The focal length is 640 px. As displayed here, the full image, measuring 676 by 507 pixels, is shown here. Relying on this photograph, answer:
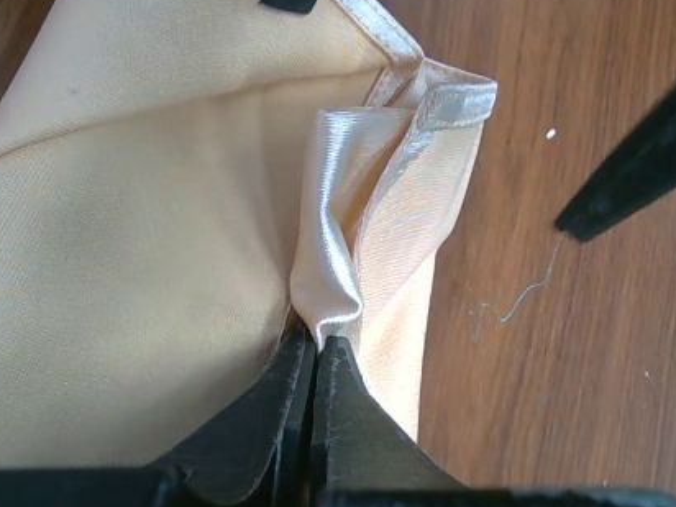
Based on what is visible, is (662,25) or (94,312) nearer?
(94,312)

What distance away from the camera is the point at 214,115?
0.134 metres

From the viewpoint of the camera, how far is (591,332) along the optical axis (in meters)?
0.233

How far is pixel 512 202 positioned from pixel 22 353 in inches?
5.89

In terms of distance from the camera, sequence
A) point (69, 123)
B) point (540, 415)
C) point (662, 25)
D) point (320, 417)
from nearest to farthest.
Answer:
point (320, 417)
point (69, 123)
point (540, 415)
point (662, 25)

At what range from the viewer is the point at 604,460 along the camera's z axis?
238 millimetres

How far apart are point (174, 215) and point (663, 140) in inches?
3.59

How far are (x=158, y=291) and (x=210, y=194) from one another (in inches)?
0.89

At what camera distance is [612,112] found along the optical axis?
0.243 m

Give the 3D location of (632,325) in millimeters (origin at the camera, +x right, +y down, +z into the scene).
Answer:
(117, 29, 250)

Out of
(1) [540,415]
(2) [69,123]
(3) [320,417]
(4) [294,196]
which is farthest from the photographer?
(1) [540,415]

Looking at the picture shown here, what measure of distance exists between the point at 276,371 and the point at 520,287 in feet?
0.383

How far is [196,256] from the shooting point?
13.2cm

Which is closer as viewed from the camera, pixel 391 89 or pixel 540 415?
pixel 391 89

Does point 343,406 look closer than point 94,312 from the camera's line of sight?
Yes

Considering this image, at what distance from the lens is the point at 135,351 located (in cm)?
12.4

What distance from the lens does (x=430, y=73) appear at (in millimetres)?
157

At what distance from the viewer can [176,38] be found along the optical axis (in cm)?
12.5

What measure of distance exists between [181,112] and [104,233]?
0.095 feet

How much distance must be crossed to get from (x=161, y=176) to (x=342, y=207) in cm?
3.7

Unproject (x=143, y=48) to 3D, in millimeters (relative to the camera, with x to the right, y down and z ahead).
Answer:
(-37, -39, 121)

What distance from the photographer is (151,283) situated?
12.6 cm

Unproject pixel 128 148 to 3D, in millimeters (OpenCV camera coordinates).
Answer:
(-40, -20, 124)
